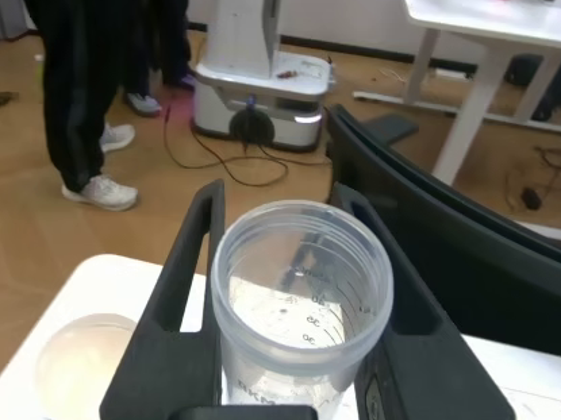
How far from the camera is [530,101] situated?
7.858 ft

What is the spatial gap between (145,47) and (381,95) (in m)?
1.318

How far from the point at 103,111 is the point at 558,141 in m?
2.230

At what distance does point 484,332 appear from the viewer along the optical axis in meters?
0.518

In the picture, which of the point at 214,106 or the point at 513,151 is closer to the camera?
the point at 214,106

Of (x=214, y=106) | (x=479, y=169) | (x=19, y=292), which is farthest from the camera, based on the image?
(x=479, y=169)

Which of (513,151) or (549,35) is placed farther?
(513,151)

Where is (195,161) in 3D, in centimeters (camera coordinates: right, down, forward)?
(-35.9, -20.3, 180.6)

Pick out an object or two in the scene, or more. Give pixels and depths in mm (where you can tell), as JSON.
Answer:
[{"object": "clear test tube", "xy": [303, 307]}, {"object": "blue cup", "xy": [84, 372], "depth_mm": 252}]

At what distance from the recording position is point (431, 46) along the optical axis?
2.265m

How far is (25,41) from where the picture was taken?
2528mm

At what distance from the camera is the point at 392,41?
301.2 centimetres

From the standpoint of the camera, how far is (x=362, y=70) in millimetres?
2835

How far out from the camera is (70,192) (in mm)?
1496

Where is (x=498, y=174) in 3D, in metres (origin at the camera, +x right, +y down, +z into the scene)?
(0.967, -0.157, 2.051)

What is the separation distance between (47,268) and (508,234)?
1260mm

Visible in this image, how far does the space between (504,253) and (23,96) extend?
2257mm

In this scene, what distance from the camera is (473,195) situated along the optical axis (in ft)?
6.247
